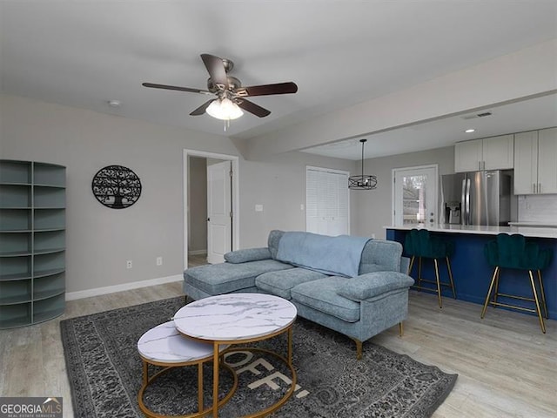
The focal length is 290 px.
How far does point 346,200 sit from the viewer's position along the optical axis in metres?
7.35

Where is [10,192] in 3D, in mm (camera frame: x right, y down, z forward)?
(-2805, -169, 3018)

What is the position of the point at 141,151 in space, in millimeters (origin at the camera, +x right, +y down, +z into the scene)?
(-1968, -818, 4133)

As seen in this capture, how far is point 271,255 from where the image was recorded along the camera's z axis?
387cm

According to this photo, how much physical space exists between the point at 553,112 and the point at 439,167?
2.30 metres

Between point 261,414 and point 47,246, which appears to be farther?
point 47,246

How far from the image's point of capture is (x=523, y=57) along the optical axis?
2262 millimetres

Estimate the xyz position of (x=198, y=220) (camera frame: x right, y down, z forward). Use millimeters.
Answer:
(-1963, 290, 7098)

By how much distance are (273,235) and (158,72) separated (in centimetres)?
232

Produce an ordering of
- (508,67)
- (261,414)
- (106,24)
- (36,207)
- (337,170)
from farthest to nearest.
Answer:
1. (337,170)
2. (36,207)
3. (508,67)
4. (106,24)
5. (261,414)

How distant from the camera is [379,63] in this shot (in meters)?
2.48

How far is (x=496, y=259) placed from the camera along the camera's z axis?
2936 mm

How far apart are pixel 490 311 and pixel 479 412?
1.93 metres

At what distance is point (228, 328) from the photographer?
1.70 meters

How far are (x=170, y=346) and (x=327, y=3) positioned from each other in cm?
227

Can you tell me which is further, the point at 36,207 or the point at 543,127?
the point at 543,127

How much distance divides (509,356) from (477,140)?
12.8 ft

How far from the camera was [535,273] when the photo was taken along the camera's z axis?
3051mm

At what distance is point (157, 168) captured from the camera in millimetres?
4281

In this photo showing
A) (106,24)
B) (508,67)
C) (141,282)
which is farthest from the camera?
(141,282)

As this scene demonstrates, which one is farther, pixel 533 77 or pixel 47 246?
pixel 47 246

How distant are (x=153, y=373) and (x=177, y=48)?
7.89ft

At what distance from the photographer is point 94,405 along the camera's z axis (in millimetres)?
1688
